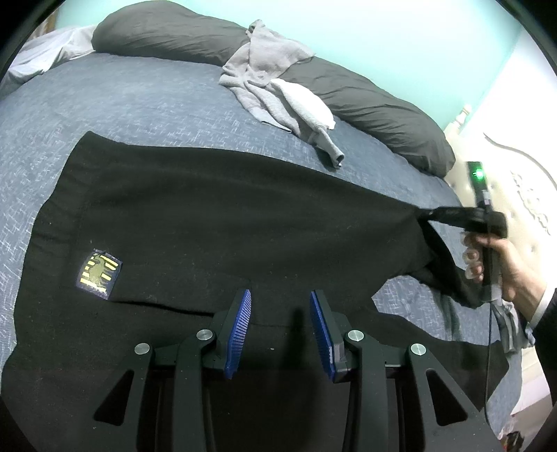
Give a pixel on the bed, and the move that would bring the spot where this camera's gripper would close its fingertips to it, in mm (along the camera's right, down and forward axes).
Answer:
[139,101], offset (-255, -279, 138)

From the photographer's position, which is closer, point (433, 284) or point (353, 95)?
point (433, 284)

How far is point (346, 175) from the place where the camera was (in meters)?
0.415

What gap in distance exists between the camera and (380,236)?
0.235 meters

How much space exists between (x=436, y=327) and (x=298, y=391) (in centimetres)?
29.5

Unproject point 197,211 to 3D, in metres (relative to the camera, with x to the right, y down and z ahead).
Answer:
(-0.069, -0.019, 0.169)

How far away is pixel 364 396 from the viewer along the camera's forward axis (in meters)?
0.045

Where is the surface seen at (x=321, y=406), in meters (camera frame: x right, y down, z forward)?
(0.029, 0.118, 0.109)

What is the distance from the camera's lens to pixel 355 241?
0.216 metres

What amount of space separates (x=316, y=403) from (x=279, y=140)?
1.255 ft

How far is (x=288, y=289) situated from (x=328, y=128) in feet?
1.872

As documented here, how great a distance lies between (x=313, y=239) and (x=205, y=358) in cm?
15.0

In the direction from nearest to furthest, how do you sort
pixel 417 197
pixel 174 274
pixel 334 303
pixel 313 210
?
pixel 174 274, pixel 334 303, pixel 313 210, pixel 417 197

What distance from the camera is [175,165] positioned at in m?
0.180

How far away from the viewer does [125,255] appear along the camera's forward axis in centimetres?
12.4

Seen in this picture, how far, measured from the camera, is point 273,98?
0.428m

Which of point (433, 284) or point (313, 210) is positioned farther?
point (433, 284)

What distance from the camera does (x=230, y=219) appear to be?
0.585 ft
